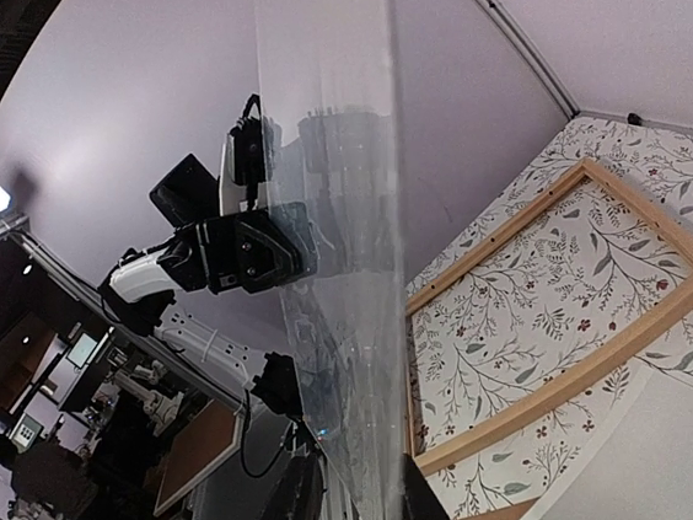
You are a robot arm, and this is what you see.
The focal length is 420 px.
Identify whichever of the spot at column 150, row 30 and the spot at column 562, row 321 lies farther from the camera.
The spot at column 150, row 30.

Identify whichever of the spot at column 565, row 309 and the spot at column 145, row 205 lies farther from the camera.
The spot at column 145, row 205.

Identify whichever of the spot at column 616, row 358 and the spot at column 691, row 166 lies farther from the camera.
The spot at column 691, row 166.

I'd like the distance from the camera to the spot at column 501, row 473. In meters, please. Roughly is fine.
0.39 m.

